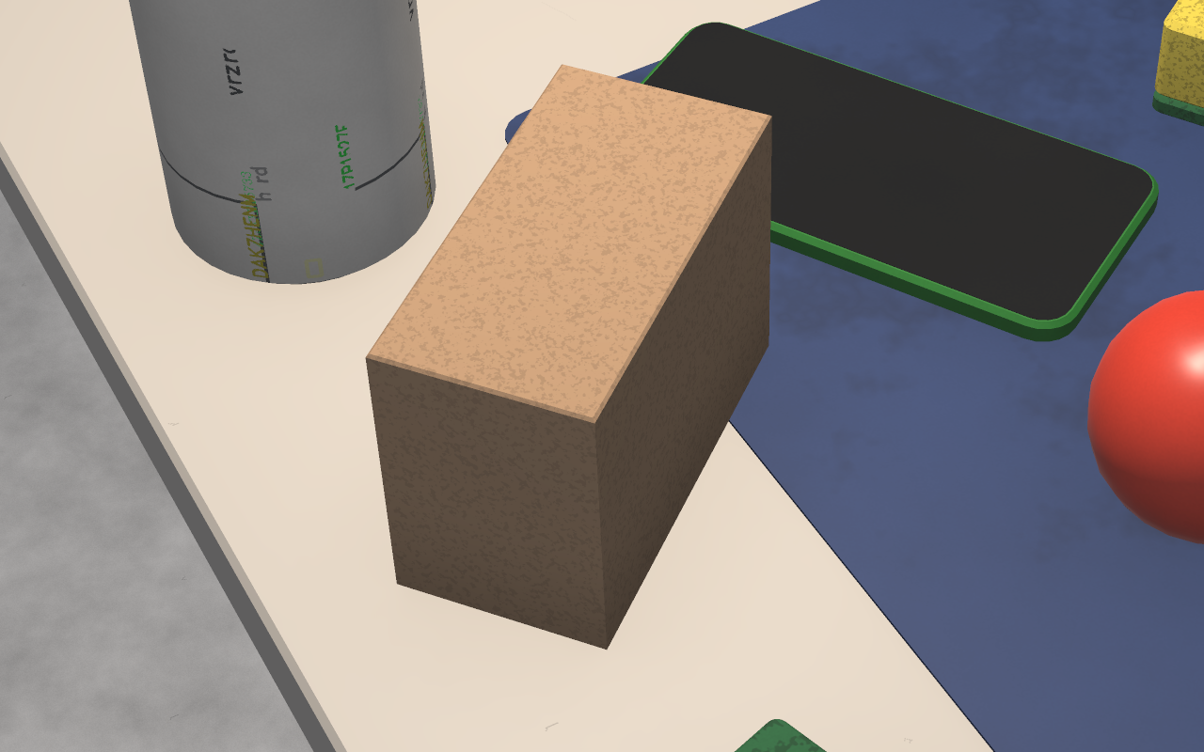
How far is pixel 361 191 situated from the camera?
766mm

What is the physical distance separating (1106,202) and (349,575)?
0.247 m

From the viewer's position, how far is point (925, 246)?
779mm

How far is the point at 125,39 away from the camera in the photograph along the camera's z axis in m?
0.872

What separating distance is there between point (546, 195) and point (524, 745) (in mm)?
137

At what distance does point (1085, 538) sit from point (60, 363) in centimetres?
134.6

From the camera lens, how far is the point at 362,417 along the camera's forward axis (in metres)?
0.753

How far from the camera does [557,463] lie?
0.647 m

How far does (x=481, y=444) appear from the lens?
65.3cm

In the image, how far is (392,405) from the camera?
657mm

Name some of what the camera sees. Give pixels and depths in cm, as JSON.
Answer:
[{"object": "phone", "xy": [923, 184], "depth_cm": 79.8}]

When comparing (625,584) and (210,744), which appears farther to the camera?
(210,744)

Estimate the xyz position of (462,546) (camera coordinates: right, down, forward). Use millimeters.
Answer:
(-35, 43, 685)

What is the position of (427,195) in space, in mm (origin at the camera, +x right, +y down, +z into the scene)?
(-51, -53, 797)

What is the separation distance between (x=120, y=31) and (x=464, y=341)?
276mm

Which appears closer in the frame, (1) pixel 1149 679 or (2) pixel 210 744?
(1) pixel 1149 679

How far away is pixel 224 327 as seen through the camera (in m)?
0.779

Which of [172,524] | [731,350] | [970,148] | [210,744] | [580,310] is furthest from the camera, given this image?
[172,524]
